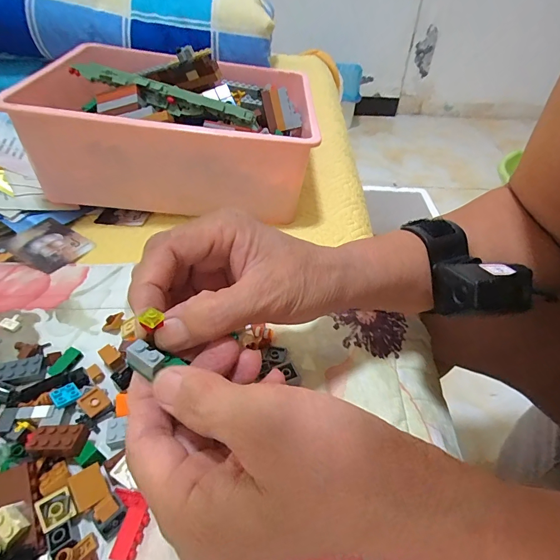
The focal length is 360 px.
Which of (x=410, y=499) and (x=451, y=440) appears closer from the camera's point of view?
(x=410, y=499)

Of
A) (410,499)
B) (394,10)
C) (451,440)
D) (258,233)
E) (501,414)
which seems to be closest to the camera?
(410,499)

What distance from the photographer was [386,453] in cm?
11.3

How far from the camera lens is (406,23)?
1.63 meters

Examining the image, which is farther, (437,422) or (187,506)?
(437,422)

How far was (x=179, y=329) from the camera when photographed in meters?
0.17

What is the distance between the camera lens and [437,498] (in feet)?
0.36

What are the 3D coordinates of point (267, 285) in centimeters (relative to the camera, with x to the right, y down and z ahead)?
(-0.7, 0.3, 18.5)

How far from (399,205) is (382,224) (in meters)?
0.07

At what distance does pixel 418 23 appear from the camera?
1650mm

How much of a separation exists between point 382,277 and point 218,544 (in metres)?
0.17

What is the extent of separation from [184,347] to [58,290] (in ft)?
0.74

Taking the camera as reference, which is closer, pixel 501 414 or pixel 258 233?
pixel 258 233

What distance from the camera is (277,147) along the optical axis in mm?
348

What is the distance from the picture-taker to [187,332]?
6.91 inches

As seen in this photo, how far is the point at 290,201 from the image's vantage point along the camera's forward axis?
15.86 inches

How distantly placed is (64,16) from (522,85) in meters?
2.19

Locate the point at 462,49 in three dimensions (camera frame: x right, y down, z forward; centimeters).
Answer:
(93.6, -117.9, 181.2)

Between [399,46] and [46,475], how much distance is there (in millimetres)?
2046

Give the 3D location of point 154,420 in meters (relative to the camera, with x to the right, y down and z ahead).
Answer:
(-0.054, 0.060, 0.157)

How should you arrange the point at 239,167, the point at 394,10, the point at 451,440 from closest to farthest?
the point at 451,440 < the point at 239,167 < the point at 394,10

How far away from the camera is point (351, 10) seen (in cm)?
146.4

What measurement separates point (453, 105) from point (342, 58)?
739 mm
